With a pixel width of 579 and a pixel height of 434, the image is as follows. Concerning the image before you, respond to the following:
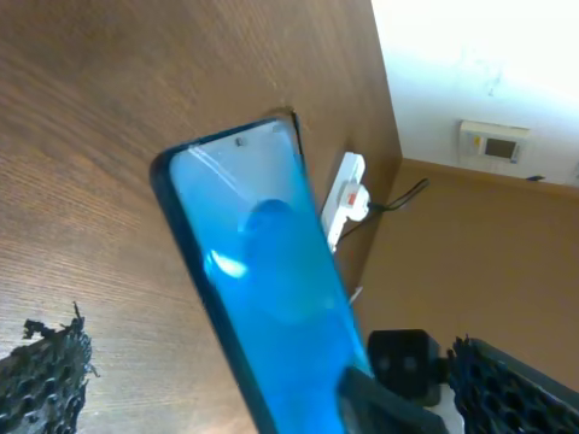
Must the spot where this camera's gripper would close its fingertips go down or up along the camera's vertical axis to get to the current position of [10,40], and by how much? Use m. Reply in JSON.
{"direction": "up", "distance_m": 0.124}

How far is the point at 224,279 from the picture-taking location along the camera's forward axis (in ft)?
0.389

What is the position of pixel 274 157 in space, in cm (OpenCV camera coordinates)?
(-0.6, -2.3, 14.8)

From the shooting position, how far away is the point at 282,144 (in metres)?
0.154

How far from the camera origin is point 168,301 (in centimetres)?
35.9

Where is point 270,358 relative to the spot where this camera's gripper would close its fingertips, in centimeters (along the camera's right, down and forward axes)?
(-0.2, 1.4, 3.6)

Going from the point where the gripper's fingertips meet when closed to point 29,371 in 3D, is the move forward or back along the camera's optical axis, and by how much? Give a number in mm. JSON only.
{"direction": "back", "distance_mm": 26}

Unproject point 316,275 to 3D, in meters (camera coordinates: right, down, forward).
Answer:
(0.011, 0.024, 0.159)

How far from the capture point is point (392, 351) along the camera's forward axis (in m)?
0.260

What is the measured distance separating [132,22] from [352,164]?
45.4 cm

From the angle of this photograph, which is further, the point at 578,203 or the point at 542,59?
the point at 578,203

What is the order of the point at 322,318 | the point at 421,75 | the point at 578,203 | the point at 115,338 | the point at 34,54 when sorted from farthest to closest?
the point at 578,203 > the point at 421,75 > the point at 115,338 > the point at 34,54 > the point at 322,318

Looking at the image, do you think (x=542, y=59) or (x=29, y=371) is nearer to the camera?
(x=29, y=371)

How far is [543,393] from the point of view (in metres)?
0.071

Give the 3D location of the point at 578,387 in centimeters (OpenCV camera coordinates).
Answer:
(54.3, 32.1, 74.6)

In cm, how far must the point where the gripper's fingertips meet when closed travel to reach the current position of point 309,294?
6.0

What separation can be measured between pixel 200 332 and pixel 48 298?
19.4cm

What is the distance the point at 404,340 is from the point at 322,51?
376 millimetres

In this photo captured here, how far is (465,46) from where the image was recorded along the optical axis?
60.9 cm

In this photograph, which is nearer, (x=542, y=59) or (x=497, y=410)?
(x=497, y=410)

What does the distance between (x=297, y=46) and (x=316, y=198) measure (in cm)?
23.6

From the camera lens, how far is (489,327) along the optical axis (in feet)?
2.787

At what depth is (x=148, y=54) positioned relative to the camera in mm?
269

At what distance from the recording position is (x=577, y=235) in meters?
0.855

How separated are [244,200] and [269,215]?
0.045 ft

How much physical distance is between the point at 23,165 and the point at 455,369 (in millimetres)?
235

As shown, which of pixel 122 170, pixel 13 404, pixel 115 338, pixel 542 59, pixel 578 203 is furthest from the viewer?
pixel 578 203
